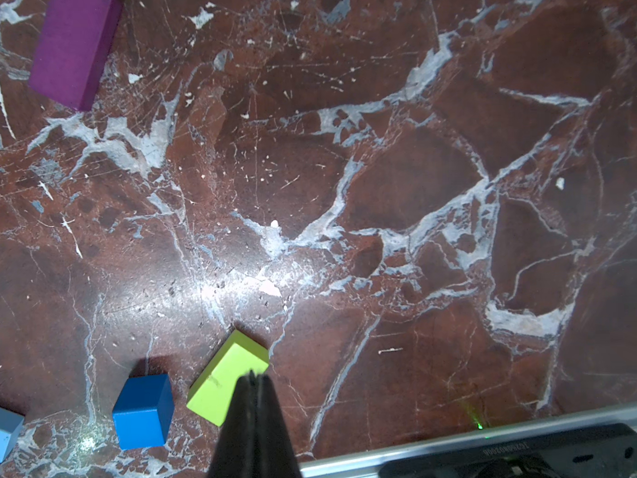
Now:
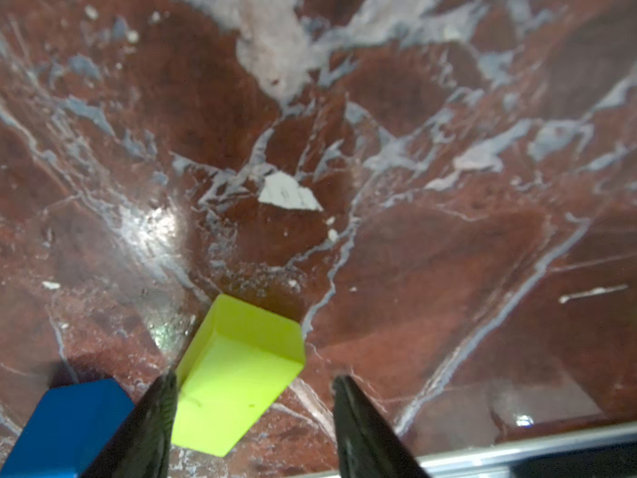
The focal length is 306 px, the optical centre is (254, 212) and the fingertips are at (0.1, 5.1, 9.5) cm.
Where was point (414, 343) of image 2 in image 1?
[318, 369]
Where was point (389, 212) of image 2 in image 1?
[306, 301]
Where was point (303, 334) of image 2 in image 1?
[269, 357]
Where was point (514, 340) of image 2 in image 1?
[363, 372]
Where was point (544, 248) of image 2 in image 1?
[366, 325]
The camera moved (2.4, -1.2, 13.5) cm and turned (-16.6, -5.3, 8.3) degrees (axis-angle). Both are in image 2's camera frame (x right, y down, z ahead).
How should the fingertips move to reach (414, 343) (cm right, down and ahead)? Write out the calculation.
In image 1: (318, 369)
Lens distortion: small, but non-square pixels can throw off triangulation
Depth ≈ 10.6 cm
Right of the camera ≈ 5.6 cm
Down from the camera ≈ 4.3 cm
Offset = (right, down, depth) - fingertips = (5.6, 4.3, 10.6) - (0.1, 5.1, 9.5) = (5.5, -0.8, 1.1) cm
If I closed now, would that point be between the fingertips? no
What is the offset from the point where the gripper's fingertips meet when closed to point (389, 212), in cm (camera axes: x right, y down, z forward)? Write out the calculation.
In image 1: (306, 301)
Lens distortion: small
Without the rotation = (306, 301) rotated by (16.6, 5.3, -8.3) degrees = (339, 201)
Shift in x = 339 - 389 = -50 px
Pixels from centre = 339 - 254 = 85 px
Depth = (focal length × move right - pixels from centre × move ahead) / shift = (306 × 2.4 - 85 × 13.5) / (-50) = (734.4 - 1147.5) / (-50) = -413.1 / (-50) = 8.3 cm
Right of the camera = (x - centre x) × depth / focal length = (389 - 254) × 8.3 / 306 = 3.7 cm
Down from the camera = (y - centre y) × depth / focal length = (212 - 212) × 8.3 / 306 = 0.0 cm
Offset = (right, down, depth) - fingertips = (3.7, 0.0, 8.3) - (0.1, 5.1, 9.5) = (3.6, -5.1, -1.2) cm
If I closed now, would that point be between the fingertips? no
